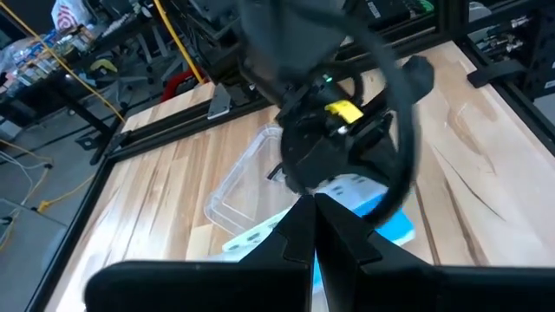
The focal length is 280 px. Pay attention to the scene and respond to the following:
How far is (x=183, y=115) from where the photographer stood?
62.6cm

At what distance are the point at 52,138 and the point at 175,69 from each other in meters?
1.95

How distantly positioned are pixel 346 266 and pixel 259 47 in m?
0.15

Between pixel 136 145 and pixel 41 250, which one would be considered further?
pixel 41 250

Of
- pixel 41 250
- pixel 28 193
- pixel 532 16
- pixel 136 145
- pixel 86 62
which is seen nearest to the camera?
pixel 532 16

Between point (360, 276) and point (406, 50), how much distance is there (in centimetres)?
48.5

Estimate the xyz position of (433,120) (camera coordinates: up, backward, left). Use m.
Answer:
(0.049, -0.366, -0.200)

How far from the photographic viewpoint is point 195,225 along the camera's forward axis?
42.8 centimetres

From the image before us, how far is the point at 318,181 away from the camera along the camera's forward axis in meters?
0.23

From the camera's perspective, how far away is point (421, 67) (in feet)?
0.71

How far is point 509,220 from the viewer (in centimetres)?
26.3

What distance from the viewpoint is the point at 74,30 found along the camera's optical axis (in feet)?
5.97

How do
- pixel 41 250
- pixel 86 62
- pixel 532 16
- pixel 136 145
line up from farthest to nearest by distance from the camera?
pixel 41 250 > pixel 86 62 > pixel 136 145 > pixel 532 16

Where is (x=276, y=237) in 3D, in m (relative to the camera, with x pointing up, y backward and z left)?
(-0.020, -0.070, 0.001)

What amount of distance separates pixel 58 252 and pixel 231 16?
21.21 inches

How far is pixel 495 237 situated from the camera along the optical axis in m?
0.26

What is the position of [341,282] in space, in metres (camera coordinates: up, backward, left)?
(-0.031, -0.069, -0.015)

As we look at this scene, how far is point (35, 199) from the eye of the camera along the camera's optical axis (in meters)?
2.54

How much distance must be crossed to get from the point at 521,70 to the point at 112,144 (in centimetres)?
79.3

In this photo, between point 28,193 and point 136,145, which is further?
point 28,193

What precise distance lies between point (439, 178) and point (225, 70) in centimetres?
35.8

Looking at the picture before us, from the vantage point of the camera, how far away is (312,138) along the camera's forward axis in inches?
8.42

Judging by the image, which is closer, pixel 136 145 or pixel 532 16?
pixel 532 16
